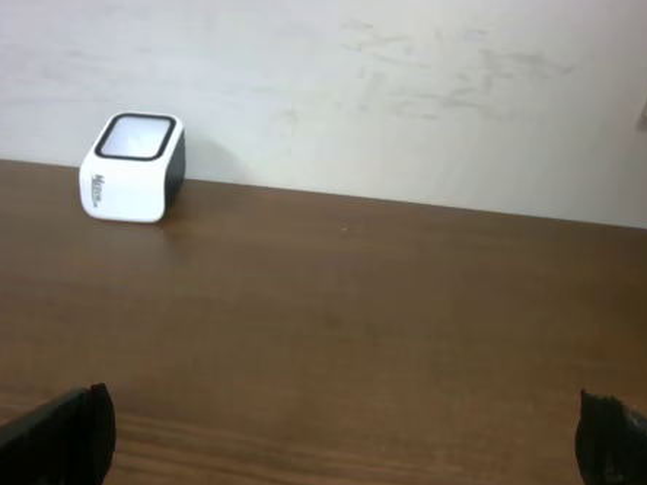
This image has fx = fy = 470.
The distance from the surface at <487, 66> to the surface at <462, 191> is 15.8 cm.
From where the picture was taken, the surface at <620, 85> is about 54.6 cm away.
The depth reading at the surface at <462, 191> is 62.4 cm.
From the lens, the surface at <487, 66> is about 55.0 cm away.
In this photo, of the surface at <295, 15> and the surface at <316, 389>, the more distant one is the surface at <295, 15>.
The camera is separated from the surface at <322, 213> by 58.3 cm.
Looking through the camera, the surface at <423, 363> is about 36.1 cm away.
